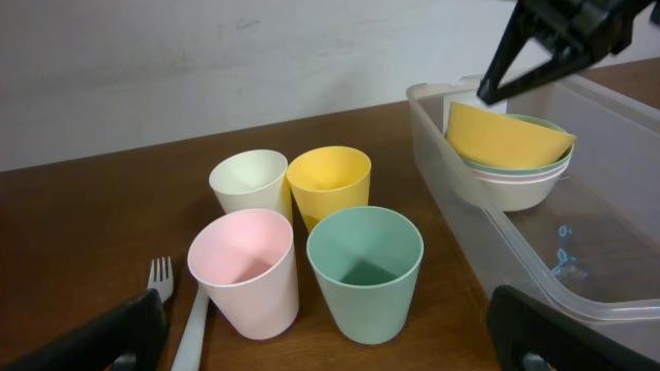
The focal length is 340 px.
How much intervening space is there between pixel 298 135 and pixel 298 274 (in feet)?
0.963

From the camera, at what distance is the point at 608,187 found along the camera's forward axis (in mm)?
340

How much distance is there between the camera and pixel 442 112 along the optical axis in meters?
0.419

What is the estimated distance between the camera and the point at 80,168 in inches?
22.20

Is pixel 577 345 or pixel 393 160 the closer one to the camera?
pixel 577 345

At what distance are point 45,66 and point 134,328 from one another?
61.8cm

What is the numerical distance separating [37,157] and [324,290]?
0.632 m

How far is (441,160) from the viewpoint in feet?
1.022

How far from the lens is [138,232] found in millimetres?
403

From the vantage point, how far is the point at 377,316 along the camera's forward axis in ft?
0.727

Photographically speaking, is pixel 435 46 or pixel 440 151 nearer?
pixel 440 151

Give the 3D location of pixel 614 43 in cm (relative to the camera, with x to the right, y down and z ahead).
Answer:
(20.7, -10.3, 24.4)

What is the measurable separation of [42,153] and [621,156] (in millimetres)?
820

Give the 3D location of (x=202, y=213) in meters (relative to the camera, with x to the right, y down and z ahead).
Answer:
(-0.157, 0.035, 0.418)

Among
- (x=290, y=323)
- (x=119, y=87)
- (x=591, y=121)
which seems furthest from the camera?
(x=119, y=87)

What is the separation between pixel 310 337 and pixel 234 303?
0.075 meters

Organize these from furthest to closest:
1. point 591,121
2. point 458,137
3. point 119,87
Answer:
point 119,87, point 591,121, point 458,137

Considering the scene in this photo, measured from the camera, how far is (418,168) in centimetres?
43.5

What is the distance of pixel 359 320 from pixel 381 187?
0.211 metres

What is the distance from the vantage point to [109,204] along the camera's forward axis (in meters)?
0.461

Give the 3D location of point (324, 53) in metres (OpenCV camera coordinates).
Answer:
(-0.009, -0.218, 0.563)

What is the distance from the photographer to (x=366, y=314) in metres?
0.219

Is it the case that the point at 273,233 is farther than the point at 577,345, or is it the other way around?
the point at 273,233
